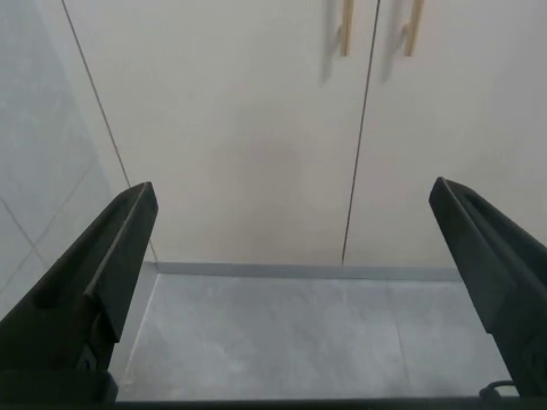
<question>Determine whether the doors @ (246, 125) is positioned at a distance of less than 24 cm from the camera. Write 1 for yes and 0 for no.</question>
<answer>0</answer>
<question>Quick one: depth of the floor @ (280, 342), in cm? Just the number.</question>
<answer>77.6</answer>
<question>What's the depth of pixel (390, 276) in this frame, in cm? Just the number.</question>
<answer>86.7</answer>
